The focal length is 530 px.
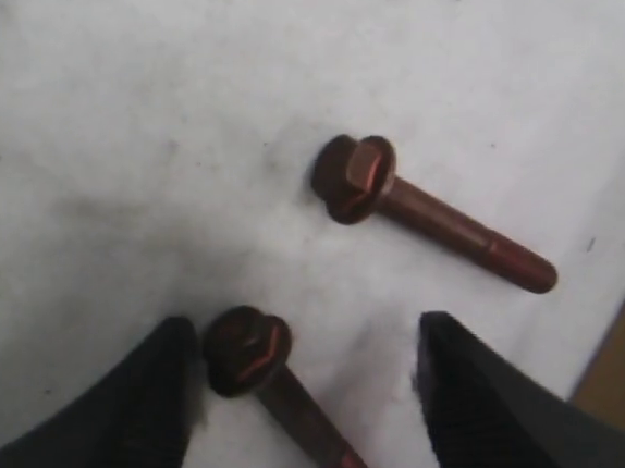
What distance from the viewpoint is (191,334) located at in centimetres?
11.4

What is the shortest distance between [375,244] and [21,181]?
0.078m

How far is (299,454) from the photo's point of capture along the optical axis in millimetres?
143

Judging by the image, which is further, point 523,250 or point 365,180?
point 523,250

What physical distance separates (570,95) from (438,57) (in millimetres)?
39

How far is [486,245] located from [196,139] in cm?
7.2

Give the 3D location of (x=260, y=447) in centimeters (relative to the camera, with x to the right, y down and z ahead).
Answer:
(-1.3, 5.4, 13.8)

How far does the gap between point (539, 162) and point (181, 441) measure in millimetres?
107

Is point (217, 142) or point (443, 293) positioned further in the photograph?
point (443, 293)

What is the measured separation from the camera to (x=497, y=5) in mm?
122

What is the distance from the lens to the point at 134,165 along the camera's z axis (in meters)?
0.107

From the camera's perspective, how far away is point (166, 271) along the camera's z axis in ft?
0.381

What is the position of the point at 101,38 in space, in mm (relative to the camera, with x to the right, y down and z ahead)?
(-39, -36, 98)

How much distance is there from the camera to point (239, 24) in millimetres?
105

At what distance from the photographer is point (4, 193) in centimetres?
10.1

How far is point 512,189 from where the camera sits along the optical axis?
139 mm

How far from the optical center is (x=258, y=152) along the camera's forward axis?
0.114 metres

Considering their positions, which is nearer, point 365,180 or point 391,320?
point 365,180

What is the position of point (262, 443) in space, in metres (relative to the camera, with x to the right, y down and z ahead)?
(-0.012, 0.053, 0.138)

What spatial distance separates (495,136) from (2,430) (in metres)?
0.130
